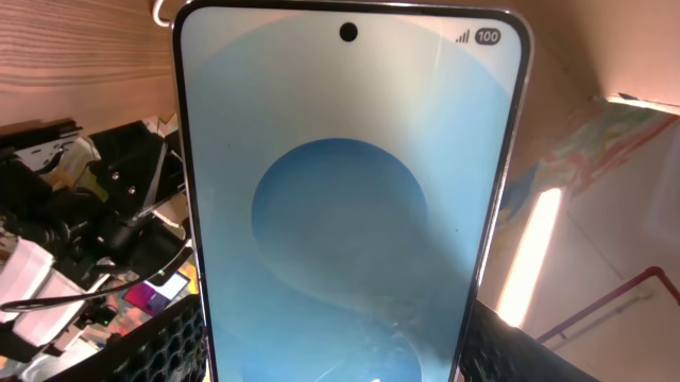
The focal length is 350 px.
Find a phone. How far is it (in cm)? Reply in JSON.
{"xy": [351, 97], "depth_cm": 6.9}
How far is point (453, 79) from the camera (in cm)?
6.7
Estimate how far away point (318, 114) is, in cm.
7.0
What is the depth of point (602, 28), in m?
0.663
